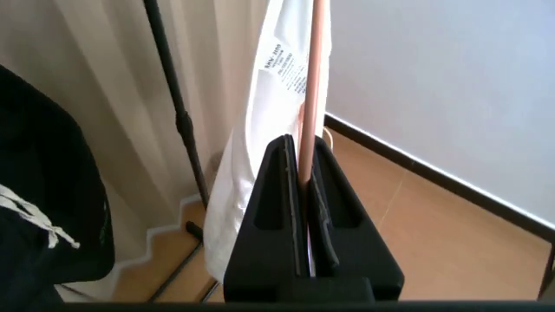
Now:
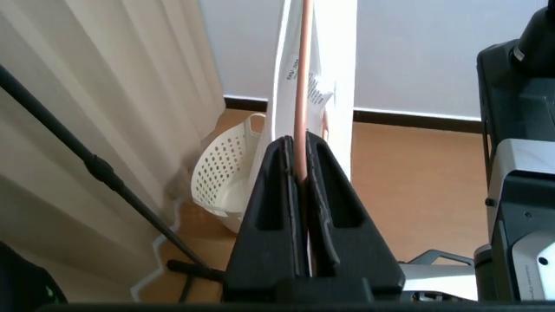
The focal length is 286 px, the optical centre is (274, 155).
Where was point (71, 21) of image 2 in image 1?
out of view
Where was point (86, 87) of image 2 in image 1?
[192, 47]
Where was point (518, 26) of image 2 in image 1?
out of view
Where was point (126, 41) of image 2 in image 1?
[238, 20]
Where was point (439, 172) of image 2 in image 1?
[473, 253]
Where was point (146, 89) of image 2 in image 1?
[236, 67]
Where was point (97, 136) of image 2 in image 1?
[182, 92]
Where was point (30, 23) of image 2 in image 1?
out of view
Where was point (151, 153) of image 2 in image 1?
[214, 123]
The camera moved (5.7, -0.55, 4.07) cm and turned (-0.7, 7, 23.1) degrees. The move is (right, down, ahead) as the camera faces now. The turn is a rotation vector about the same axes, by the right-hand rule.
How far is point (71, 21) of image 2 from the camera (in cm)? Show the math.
In image 1: out of view, so can't triangulate
Depth by eye ≈ 70.9 cm
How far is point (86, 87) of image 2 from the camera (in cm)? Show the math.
In image 1: (192, 47)
Lens distortion: small
Without the rotation = (192, 47) rotated by (0.7, -7, -23.1) degrees = (114, 88)
Disparity in x = 114 − 86 = 28 px
Pixels from centre = 114 − 274 = -160 px
Depth = (focal length × move right − pixels from centre × move ahead) / disparity = (286 × 5.7 − (-160) × 4.07) / 28 = (1630.2 − (-651.2)) / 28 = 2281.4 / 28 = 81.5 cm
